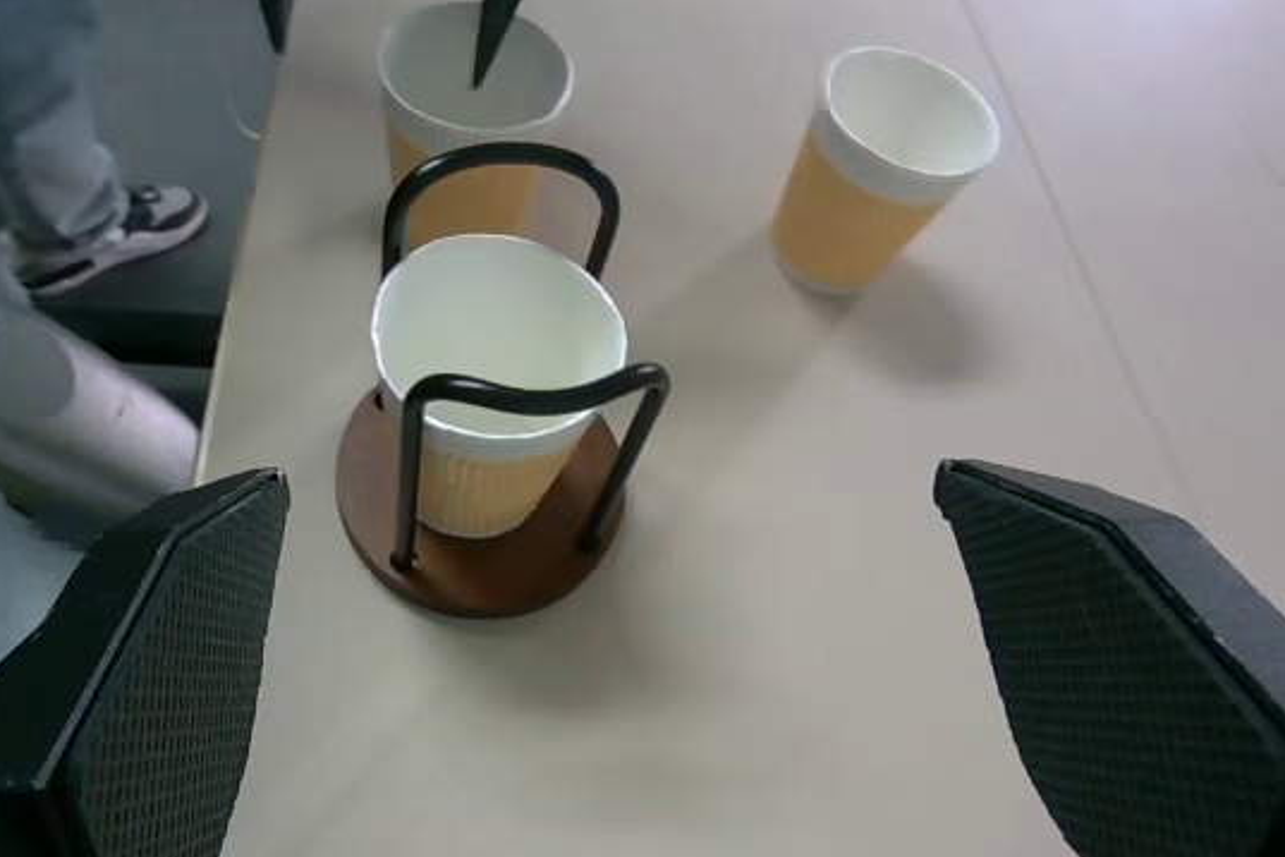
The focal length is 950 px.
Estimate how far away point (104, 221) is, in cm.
117.5
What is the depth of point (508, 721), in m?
0.309
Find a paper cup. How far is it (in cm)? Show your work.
Position in the image: (903, 132)
Edge pixels: (847, 290), (930, 60)
Apparent span = sqrt((930 - 847)**2 + (290 - 60)**2) = 245 px
Actual span ~ 10.2 cm
Distance from the camera = focal length * actual span / apparent span = 950 * 10.2 / 245 = 39.6 cm
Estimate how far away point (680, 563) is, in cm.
34.8
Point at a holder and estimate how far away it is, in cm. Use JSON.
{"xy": [506, 575], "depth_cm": 32.5}
